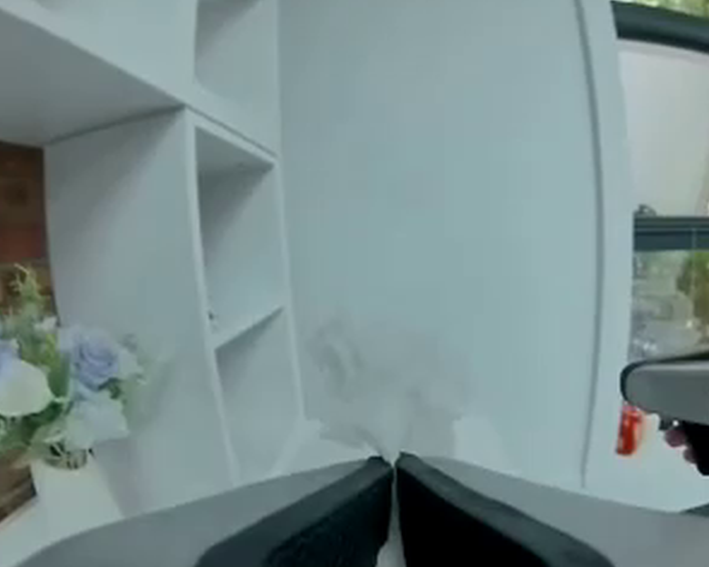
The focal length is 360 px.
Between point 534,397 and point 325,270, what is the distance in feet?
2.189

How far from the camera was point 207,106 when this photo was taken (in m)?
0.376

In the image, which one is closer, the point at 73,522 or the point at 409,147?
the point at 73,522

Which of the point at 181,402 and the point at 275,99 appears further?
the point at 275,99

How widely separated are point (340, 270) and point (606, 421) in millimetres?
887

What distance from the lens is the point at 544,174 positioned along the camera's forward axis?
0.837 m

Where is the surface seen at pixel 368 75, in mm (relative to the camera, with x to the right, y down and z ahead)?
(32, -526, 843)

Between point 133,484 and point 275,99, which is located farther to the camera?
point 275,99

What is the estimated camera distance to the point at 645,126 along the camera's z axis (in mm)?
1101

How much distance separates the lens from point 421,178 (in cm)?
86.7

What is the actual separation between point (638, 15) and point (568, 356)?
4.223 ft

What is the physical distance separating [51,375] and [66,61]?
232 millimetres

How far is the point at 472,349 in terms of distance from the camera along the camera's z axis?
910mm

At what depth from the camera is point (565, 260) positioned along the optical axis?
0.861 m

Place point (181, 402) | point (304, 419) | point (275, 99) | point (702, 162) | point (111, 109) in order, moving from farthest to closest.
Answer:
point (702, 162), point (304, 419), point (275, 99), point (181, 402), point (111, 109)

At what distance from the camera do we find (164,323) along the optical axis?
374mm

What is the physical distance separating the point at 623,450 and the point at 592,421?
0.187 metres

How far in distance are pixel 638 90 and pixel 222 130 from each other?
1.530 metres

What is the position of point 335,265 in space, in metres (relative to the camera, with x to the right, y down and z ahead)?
(-0.049, -0.045, 0.916)

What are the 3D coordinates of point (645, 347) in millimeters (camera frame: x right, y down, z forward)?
(1120, 252, 1159)

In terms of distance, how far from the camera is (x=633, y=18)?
94.0cm

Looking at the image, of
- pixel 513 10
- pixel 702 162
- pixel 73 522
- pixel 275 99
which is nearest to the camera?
pixel 73 522

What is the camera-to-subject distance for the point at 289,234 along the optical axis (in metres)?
0.919
